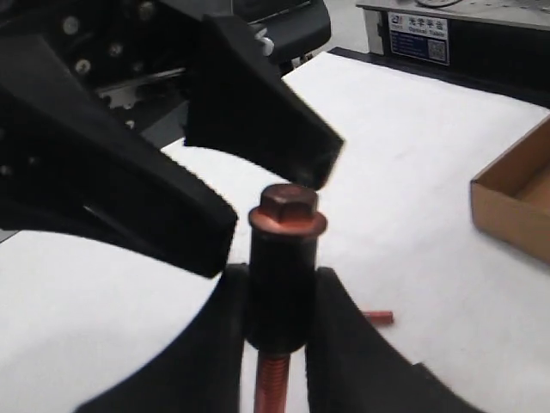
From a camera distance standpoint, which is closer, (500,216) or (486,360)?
(486,360)

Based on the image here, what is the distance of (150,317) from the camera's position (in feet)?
1.327

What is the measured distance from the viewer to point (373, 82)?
2.029ft

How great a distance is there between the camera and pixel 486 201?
33.6 cm

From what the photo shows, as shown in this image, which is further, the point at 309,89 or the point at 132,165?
the point at 309,89

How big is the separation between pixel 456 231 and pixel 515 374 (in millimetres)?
127

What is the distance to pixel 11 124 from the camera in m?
0.092

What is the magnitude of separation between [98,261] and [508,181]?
1.438 feet

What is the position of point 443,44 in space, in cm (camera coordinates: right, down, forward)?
(23.4, -20.5, 60.2)

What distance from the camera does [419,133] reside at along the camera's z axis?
0.489 m

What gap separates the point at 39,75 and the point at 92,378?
0.359m

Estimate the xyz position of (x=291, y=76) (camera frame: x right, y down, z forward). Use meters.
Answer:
(0.024, -0.193, 0.726)

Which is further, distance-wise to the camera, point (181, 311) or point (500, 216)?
point (181, 311)

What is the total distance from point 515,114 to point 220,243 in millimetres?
462

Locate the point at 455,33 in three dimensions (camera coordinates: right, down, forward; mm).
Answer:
(241, -211, 580)

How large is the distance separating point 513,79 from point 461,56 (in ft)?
0.259

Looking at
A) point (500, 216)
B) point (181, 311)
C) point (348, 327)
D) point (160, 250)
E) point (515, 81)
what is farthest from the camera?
point (515, 81)

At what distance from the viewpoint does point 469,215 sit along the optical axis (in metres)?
0.377

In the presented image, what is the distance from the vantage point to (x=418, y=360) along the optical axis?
29.6 cm

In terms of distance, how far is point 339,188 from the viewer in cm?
46.2

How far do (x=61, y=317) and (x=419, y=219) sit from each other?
37.6 centimetres

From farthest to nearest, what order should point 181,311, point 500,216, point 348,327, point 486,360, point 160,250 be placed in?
point 181,311
point 500,216
point 486,360
point 160,250
point 348,327

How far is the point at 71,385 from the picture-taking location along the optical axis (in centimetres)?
37.4
